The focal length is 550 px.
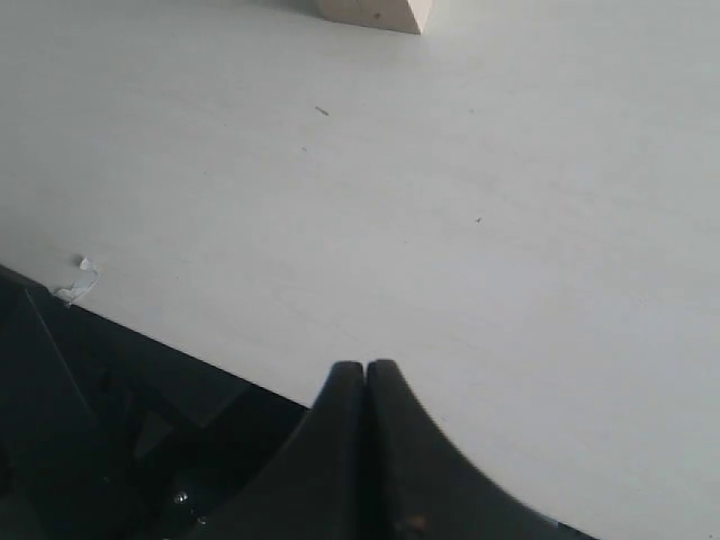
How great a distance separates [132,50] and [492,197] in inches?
13.78

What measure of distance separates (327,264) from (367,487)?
12.47 inches

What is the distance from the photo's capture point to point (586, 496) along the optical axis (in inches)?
13.50

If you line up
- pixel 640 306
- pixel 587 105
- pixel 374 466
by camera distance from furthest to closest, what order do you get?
pixel 587 105
pixel 640 306
pixel 374 466

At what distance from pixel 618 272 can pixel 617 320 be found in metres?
0.030

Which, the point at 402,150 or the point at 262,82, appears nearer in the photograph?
the point at 402,150

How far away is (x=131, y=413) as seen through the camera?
0.472 meters

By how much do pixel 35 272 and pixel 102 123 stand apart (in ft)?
0.489

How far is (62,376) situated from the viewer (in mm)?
468

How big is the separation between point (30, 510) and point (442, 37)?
499 millimetres

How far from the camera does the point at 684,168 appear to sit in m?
0.347

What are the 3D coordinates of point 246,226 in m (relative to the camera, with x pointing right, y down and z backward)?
(-0.089, -0.019, -0.444)

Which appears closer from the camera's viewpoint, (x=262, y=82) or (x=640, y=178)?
(x=640, y=178)

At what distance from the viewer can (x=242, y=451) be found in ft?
1.411

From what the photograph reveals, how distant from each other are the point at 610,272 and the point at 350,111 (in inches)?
8.55

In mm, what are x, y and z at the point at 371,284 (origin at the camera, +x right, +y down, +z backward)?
(10, 25, -404)

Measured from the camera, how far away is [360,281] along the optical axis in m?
0.407

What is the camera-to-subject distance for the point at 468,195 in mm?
388

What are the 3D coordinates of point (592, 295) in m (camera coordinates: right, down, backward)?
(0.149, 0.029, -0.355)

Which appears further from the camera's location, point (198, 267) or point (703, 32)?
point (198, 267)

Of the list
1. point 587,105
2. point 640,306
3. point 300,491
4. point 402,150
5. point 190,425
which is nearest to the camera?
point 300,491

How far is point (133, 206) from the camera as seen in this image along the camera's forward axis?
0.482 metres

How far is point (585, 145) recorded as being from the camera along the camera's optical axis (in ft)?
1.206
